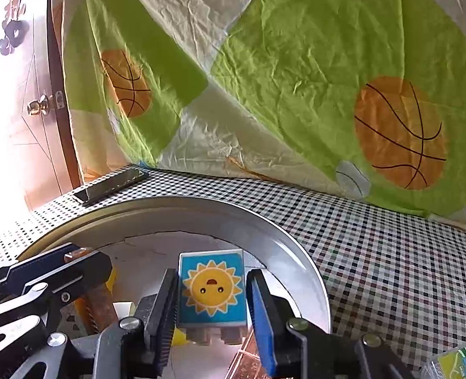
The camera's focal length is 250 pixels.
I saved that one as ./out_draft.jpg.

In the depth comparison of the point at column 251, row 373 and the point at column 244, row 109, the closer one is the point at column 251, row 373.
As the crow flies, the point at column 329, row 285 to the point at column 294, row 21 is 340 millimetres.
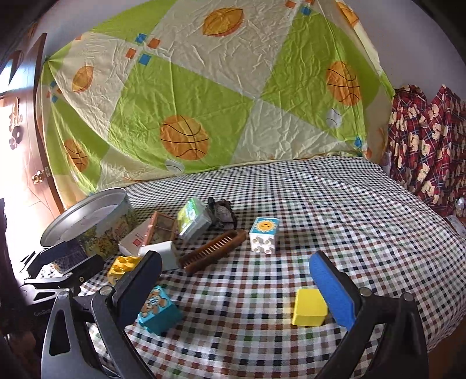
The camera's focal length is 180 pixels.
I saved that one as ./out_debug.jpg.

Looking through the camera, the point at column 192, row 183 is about 516 millimetres away.
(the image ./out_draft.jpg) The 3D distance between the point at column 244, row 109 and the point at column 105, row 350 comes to 394 millimetres.
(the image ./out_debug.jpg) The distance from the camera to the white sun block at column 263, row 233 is 217 millimetres.
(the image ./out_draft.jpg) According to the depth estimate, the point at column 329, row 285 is 228 millimetres from the camera.
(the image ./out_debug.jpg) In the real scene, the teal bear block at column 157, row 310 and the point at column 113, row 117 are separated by 627 millimetres, point to point.
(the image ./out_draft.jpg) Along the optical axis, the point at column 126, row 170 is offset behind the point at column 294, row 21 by 249 millimetres.
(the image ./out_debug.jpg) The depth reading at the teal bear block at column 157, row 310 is 131 millimetres.
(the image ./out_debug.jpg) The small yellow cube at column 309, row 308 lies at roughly 122 millimetres from the camera.
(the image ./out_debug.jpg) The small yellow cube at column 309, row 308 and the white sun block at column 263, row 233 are 110 millimetres apart.
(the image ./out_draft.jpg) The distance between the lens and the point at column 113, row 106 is 502 millimetres.
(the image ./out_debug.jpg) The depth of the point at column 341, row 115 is 461 millimetres.
